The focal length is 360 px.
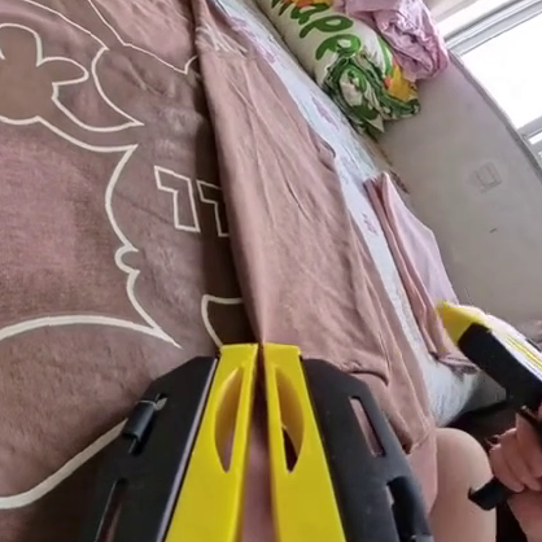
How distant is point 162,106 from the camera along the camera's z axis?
0.29 m

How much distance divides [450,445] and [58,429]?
0.54m

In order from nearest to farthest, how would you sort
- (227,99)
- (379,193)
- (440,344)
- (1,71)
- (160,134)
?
(1,71) → (160,134) → (227,99) → (440,344) → (379,193)

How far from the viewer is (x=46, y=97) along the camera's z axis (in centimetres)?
19.4

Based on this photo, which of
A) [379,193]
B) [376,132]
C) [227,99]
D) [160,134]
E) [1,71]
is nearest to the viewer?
[1,71]

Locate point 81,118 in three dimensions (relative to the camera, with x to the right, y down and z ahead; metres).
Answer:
(-0.120, -0.104, 0.211)

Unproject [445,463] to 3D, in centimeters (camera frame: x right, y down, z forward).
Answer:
(25.5, 26.4, 43.6)

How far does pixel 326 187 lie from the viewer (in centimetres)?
50.6

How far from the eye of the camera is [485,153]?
1.56 metres

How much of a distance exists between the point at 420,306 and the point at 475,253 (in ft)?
3.53

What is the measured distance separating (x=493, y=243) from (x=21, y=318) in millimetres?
1775

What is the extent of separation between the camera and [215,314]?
22.1 cm

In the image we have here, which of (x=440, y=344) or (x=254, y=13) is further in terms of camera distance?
(x=254, y=13)

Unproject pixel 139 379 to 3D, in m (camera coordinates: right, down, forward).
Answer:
(-0.061, 0.049, 0.157)

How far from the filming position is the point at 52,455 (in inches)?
4.22

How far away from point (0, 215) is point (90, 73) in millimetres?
160

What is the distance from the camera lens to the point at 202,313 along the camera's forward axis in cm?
21.3

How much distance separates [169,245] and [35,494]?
6.13 inches

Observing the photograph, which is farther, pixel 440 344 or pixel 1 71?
pixel 440 344

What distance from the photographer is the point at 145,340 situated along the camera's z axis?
171 mm

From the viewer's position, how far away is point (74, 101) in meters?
0.21

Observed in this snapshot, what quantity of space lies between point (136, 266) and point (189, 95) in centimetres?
22.9

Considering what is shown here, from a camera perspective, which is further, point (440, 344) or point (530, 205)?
point (530, 205)
